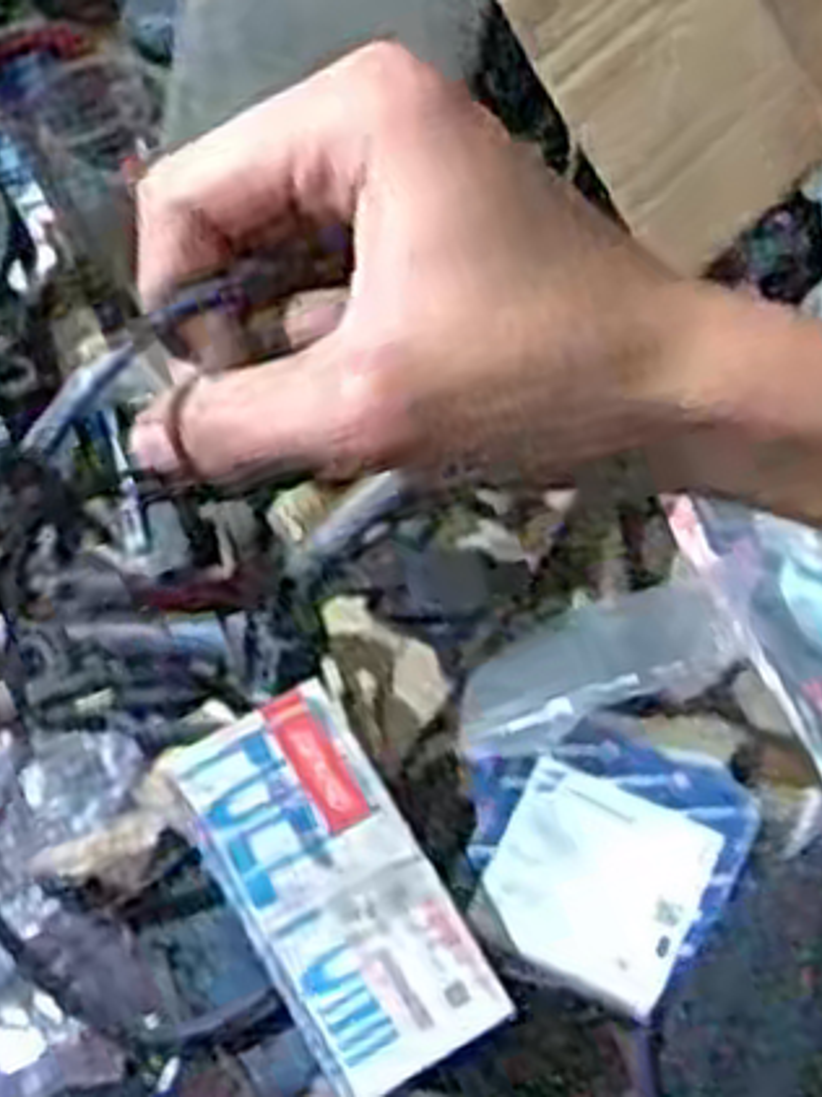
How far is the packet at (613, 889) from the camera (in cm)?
82.0
